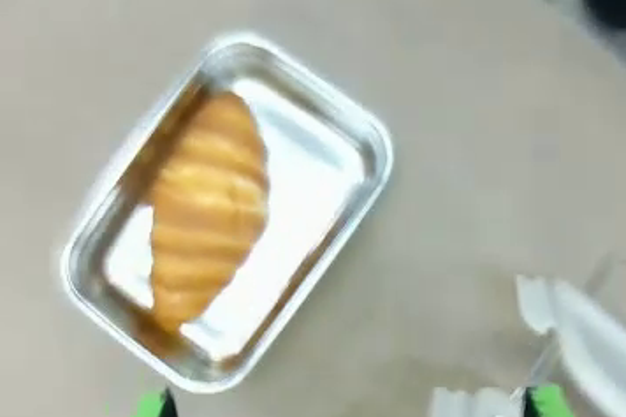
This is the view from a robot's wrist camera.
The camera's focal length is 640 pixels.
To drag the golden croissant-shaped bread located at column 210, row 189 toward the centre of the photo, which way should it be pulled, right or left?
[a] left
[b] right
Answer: b
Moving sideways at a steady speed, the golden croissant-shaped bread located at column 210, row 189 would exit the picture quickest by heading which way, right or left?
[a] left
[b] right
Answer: a
